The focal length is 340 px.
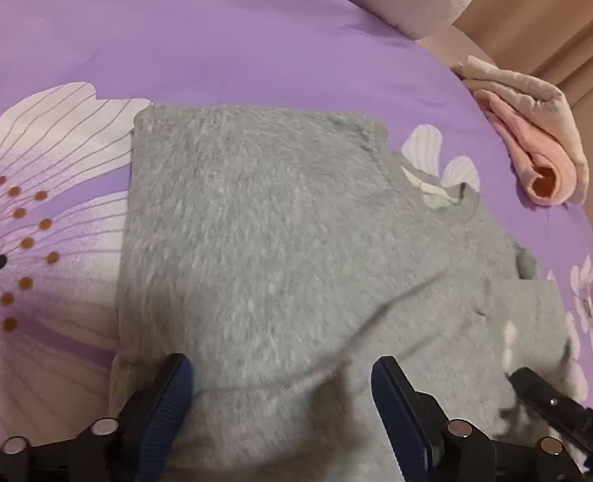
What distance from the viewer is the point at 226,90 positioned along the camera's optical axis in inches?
8.33

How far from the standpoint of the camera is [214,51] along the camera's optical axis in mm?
225

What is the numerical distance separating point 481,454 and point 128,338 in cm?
11.4

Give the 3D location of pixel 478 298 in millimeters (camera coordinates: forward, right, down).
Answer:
(208, 126, 37)

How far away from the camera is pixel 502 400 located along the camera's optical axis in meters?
0.177

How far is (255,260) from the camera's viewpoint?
0.147 meters

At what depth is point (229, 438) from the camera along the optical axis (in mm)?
104

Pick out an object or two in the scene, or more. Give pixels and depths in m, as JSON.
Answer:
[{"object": "purple bedspread", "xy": [122, 26], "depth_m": 0.192}, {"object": "grey sweater", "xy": [286, 251], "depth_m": 0.159}, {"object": "rolled pink garment", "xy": [538, 158], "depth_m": 0.373}]

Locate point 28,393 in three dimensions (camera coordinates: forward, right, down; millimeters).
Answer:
(80, -92, 50)

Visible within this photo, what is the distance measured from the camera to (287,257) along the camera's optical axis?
6.20 inches

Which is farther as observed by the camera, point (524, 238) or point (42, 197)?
point (524, 238)

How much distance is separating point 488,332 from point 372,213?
112mm

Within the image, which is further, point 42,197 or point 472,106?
point 472,106

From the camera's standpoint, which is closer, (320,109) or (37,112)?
(37,112)

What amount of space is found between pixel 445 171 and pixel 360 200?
0.167 meters

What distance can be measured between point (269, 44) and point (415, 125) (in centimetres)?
16.2

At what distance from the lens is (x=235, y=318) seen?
0.129 m

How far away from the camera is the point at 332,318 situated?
0.152 metres
